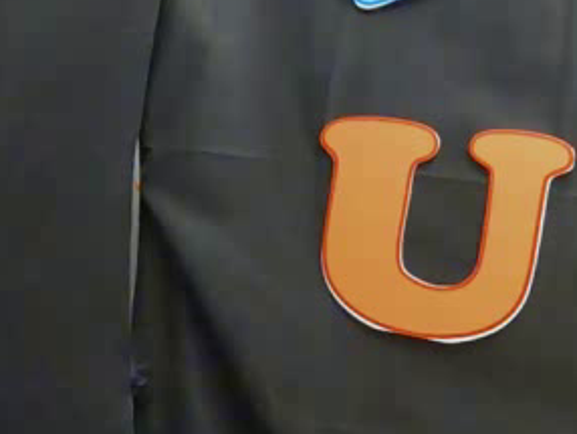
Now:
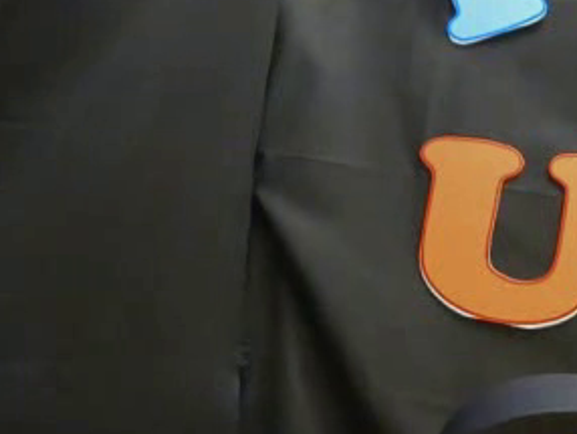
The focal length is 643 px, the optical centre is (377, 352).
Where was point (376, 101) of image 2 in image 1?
[273, 82]
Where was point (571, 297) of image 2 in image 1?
[501, 305]
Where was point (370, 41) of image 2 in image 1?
[267, 14]
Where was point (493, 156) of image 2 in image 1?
[404, 137]
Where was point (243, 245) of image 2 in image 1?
[133, 252]
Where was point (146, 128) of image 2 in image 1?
[9, 131]
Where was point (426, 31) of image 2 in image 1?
out of view
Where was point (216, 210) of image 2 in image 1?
[98, 216]
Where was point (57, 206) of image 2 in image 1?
out of view
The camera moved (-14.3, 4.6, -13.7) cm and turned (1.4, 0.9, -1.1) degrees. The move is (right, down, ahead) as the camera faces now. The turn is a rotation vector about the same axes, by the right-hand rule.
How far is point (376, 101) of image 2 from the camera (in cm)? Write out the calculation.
Match in image 1: (273, 82)
Lens distortion: too large to triangulate
Depth ≈ 92.8 cm
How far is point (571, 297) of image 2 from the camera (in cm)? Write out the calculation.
Match in image 1: (501, 305)
Lens distortion: too large to triangulate
Depth ≈ 88.3 cm
